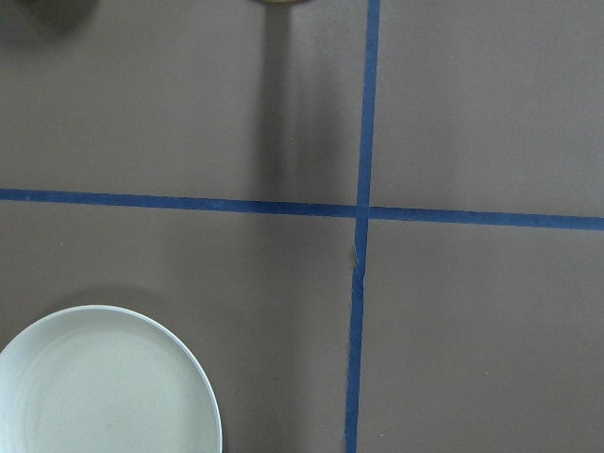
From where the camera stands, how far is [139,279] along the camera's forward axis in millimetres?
370

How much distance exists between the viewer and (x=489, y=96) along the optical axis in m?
0.355

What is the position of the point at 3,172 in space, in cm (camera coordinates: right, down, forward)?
(-26.3, -4.6, 38.2)

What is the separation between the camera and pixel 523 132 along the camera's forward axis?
351mm

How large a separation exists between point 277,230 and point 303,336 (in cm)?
8.9

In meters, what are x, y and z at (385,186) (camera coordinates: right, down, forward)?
(0.067, -0.032, 0.357)

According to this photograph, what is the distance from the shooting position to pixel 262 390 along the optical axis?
1.169ft

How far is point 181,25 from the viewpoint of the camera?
37.7cm

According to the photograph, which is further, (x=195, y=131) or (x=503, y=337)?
(x=195, y=131)

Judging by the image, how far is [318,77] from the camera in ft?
1.200

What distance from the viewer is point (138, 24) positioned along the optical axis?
0.380 meters

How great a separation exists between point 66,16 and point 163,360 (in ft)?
1.025

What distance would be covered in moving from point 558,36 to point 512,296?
214mm

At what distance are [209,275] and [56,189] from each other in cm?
15.4

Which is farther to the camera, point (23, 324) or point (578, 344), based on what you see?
point (23, 324)

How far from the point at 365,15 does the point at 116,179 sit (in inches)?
9.95

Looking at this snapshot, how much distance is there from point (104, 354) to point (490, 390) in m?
0.315

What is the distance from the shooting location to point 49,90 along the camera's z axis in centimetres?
38.3

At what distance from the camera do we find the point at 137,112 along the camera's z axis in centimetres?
37.6

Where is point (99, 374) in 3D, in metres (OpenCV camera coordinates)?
(-0.171, 0.125, 0.366)
